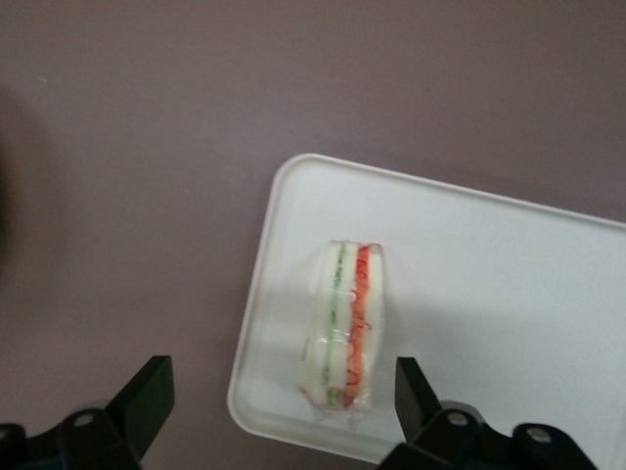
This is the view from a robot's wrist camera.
The z-distance from the camera to point 415,28 is 13 inches.
Seen from the camera, point 140,216 lies at a depth of 14 inches.
Measured from the camera, point 332,452 is 14 inches away.
From the lens, point 524,395 is about 14 inches away.
The distance separating point 524,395 and point 140,216 is roughly 16 inches.
A string stretched from point 415,28 to point 208,195 would measure 9 inches.
